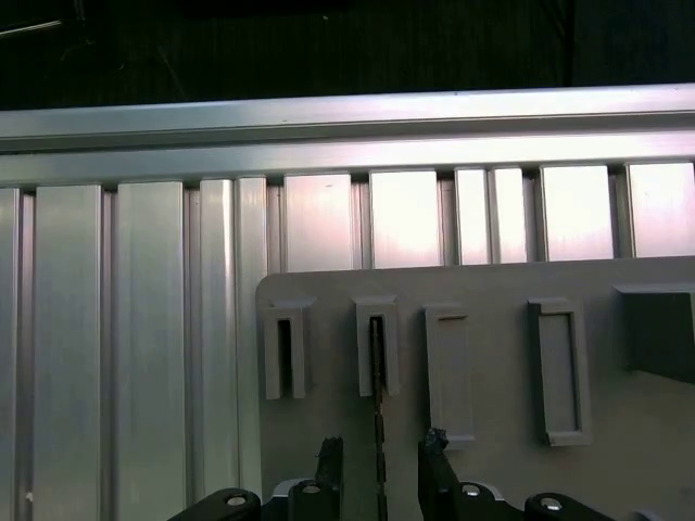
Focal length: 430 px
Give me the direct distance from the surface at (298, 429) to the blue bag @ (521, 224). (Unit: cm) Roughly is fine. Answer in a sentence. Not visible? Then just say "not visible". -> not visible
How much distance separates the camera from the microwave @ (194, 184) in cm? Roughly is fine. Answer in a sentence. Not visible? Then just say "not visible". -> not visible
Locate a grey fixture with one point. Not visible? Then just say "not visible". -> (495, 284)
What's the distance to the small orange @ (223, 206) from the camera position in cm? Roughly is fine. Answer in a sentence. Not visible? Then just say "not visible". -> not visible
